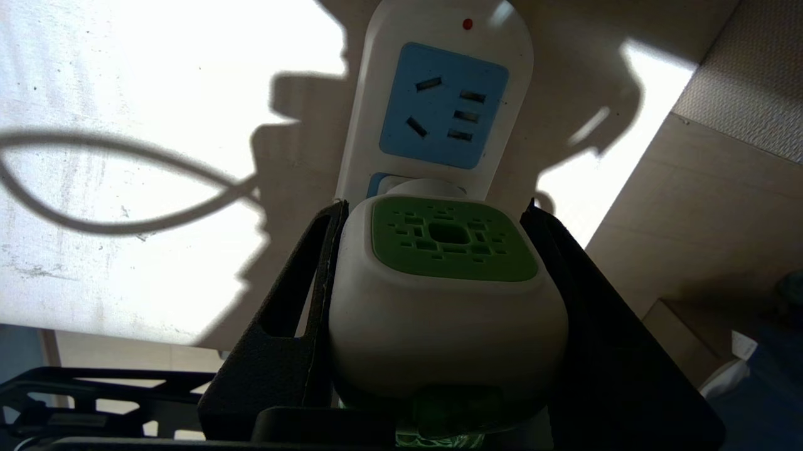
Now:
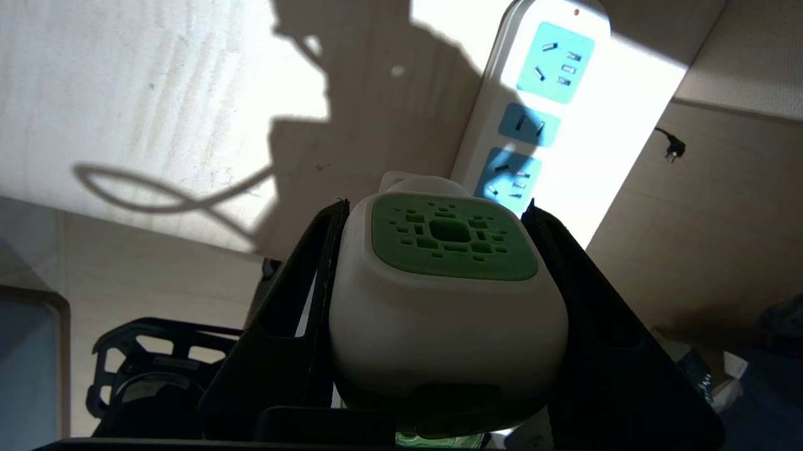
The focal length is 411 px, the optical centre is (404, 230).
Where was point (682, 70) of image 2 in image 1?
[689, 72]
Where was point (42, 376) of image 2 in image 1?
[26, 359]
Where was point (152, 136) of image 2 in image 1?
out of view
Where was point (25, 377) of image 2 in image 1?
[5, 363]
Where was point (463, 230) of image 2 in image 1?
on the gripper
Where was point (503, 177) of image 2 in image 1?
hidden
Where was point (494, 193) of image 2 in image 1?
hidden
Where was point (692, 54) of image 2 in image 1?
[708, 50]
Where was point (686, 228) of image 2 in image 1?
[701, 196]
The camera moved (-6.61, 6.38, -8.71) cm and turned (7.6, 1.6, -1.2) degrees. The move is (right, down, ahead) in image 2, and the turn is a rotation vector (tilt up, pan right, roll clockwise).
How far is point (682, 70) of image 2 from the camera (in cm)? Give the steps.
Same point in image 1: (689, 72)
Lens distortion: small
Corrected for the turn = (689, 72) rotated by (-7.6, -1.6, 1.2) degrees = (664, 140)
Shift in y = 140 - 70 = 70 px
Pixels from centre = 140 - 230 = -90 px
Depth = (focal length * move down - pixels from centre * move ahead) / shift = (411 * 6.38 - (-90) * (-8.71)) / 70 = (2622.18 - 783.9) / 70 = 1838.28 / 70 = 26.3 cm
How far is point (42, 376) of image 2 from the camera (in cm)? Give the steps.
Same point in image 1: (26, 359)
Lens distortion: small
Corrected for the turn = (26, 359) rotated by (-7.6, -1.6, 1.2) degrees = (-20, 418)
Shift in x = -20 - 42 = -62 px
Pixels from centre = -20 - 404 = -424 px
Depth = (focal length * move right - pixels from centre * move ahead) / shift = (411 * (-6.61) - (-424) * (-8.71)) / (-62) = (-2716.71 - 3693.04) / (-62) = -6409.75 / (-62) = 103.4 cm
